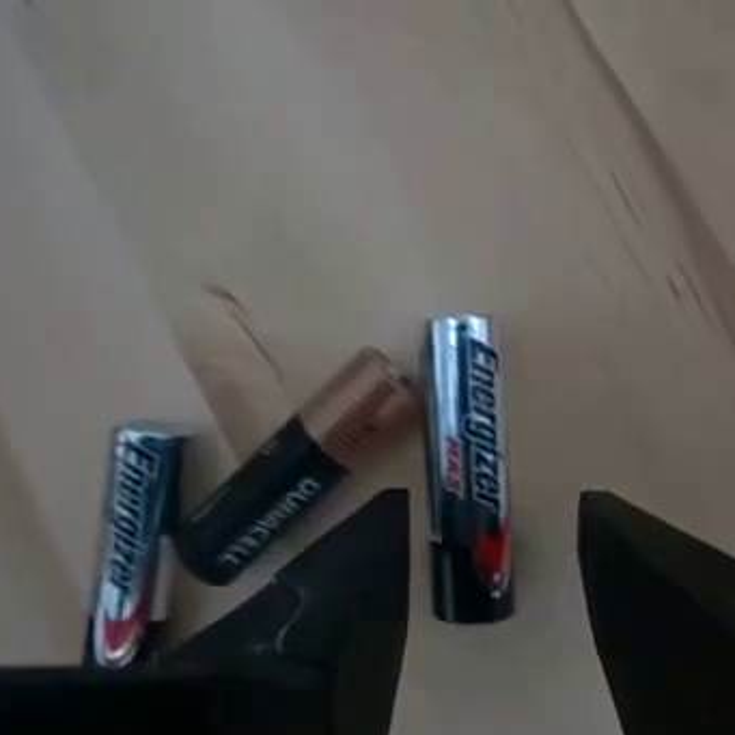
Quick sanity check: is the copper-topped battery at (283,479) closer than 9cm to the end effector tips?
Yes
